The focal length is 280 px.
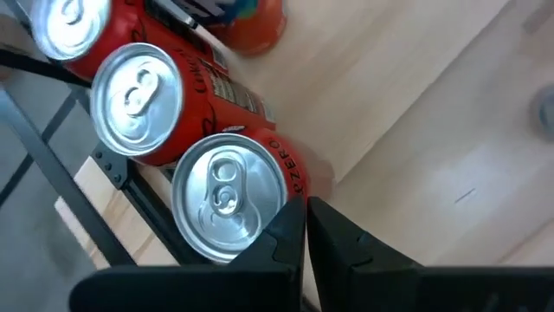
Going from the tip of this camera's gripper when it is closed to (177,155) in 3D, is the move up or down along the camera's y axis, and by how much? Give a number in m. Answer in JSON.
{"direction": "up", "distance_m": 0.021}

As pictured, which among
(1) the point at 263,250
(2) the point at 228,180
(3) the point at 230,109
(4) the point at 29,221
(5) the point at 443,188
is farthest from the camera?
(4) the point at 29,221

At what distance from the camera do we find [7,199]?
1.649m

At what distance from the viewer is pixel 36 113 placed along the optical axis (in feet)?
5.227

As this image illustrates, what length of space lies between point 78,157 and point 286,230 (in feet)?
5.848

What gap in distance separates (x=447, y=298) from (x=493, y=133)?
251mm

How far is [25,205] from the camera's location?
5.263 feet

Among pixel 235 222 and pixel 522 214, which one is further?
pixel 522 214

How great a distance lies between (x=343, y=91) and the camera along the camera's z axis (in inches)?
8.75

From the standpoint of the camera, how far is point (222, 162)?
12.0cm

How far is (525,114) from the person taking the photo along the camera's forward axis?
22.2 cm

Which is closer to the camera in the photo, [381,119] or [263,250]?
[263,250]

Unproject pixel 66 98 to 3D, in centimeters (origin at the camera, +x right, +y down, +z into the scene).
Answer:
(-117.4, -33.2, 152.6)

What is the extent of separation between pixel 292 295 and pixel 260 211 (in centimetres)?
8.2

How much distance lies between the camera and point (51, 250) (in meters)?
1.532

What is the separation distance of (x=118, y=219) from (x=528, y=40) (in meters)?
0.452

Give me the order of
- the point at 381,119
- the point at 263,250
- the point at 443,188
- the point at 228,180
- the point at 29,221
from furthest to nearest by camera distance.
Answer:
1. the point at 29,221
2. the point at 443,188
3. the point at 381,119
4. the point at 228,180
5. the point at 263,250

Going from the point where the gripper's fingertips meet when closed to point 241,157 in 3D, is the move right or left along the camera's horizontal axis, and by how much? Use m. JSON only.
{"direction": "left", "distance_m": 0.026}

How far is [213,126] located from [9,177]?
2168mm

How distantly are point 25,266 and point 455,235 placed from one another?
216.9cm

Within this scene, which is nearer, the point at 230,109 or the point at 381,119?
the point at 230,109

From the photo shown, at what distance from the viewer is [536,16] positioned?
222 mm

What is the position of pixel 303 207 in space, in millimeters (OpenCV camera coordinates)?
(8, 16, 93)

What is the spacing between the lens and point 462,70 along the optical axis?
0.776ft

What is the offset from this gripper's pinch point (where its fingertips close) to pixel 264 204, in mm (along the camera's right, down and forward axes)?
(-16, 0, 6)

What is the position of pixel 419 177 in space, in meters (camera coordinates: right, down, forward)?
(0.123, 0.016, 0.245)

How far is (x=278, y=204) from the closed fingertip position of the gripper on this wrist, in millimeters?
12
